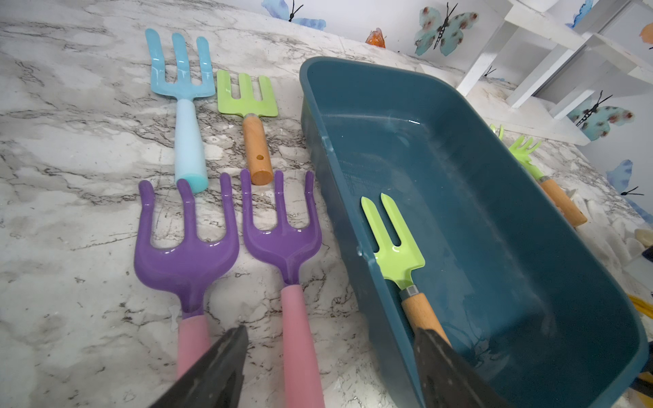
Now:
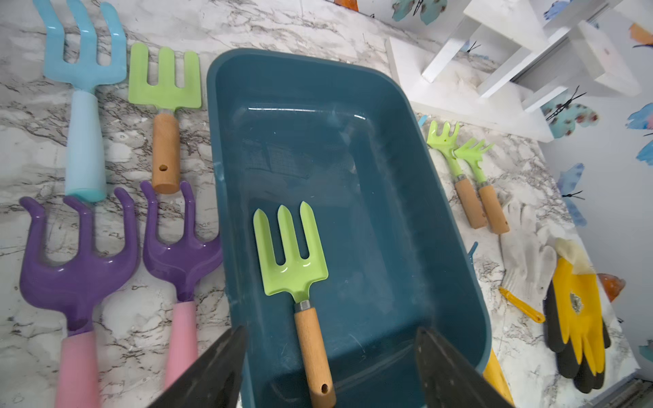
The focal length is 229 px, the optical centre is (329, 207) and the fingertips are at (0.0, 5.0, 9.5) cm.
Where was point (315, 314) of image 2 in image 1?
[426, 299]
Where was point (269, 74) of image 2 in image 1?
[340, 81]
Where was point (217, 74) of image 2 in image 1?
[307, 73]
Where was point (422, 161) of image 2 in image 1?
[496, 150]
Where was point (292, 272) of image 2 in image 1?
[388, 260]
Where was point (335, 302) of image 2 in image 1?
[436, 292]
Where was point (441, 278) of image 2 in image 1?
[544, 266]
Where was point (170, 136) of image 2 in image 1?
[260, 133]
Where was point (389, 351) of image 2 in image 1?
[506, 349]
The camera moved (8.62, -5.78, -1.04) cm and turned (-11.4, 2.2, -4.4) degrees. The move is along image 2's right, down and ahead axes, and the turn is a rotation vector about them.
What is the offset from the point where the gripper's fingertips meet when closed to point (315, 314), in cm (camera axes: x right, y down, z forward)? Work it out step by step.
Same point in image 1: (426, 299)
Lens distortion: small
Without the rotation = (426, 299) rotated by (11.4, -2.2, 4.4) degrees = (405, 255)
Disparity in x = 405 - 315 = 90 px
Pixels from centre = 405 - 329 = 76 px
Depth = (focal length * move right - pixels from centre * move ahead) / disparity = (229 * 8.62 - 76 * (-1.04)) / 90 = (1973.98 - (-79.04)) / 90 = 2053.02 / 90 = 22.8 cm
Right of the camera: about -1.4 cm
Down from the camera: about 9.9 cm
From the fingertips = (right, down, depth) - fingertips = (-1.4, 9.9, 22.8) - (0.0, 5.0, 9.5) = (-1.4, 4.9, 13.3) cm
Would the fingertips close on that exact spot? no
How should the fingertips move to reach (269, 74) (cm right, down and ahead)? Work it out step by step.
Same point in image 1: (340, 81)
Lens distortion: small
Without the rotation = (340, 81) rotated by (11.4, -2.2, 4.4) degrees = (345, 15)
Disparity in x = 345 - 269 = 76 px
Pixels from centre = 345 - 329 = 16 px
Depth = (focal length * move right - pixels from centre * move ahead) / disparity = (229 * 8.62 - 16 * (-1.04)) / 76 = (1973.98 - (-16.64)) / 76 = 1990.62 / 76 = 26.2 cm
Right of the camera: about -6.9 cm
Down from the camera: about -14.3 cm
From the fingertips = (right, down, depth) - fingertips = (-6.9, -14.3, 26.2) - (0.0, 5.0, 9.5) = (-6.9, -19.3, 16.7) cm
Would the fingertips close on that exact spot? no
